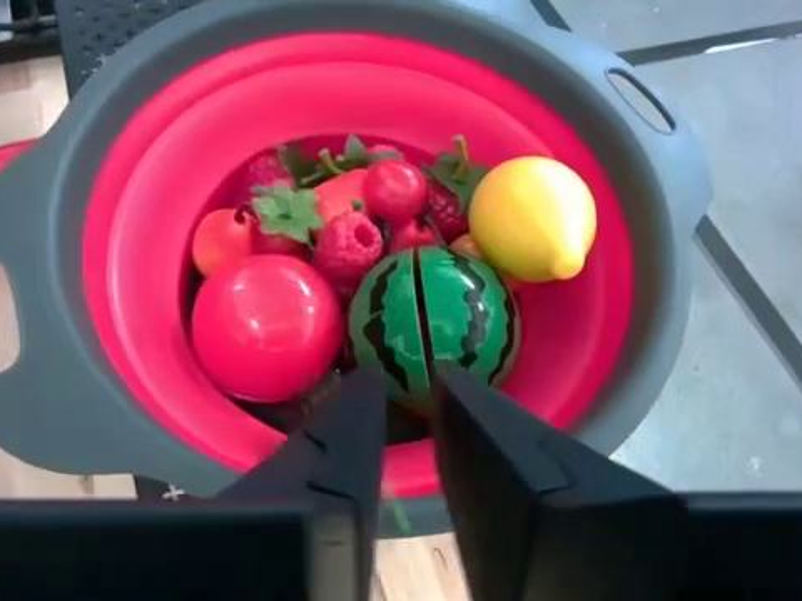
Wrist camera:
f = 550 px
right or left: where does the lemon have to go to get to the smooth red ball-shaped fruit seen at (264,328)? left
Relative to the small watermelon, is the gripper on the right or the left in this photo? left
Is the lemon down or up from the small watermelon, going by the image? up
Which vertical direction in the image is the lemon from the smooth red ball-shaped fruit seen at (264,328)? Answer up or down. up
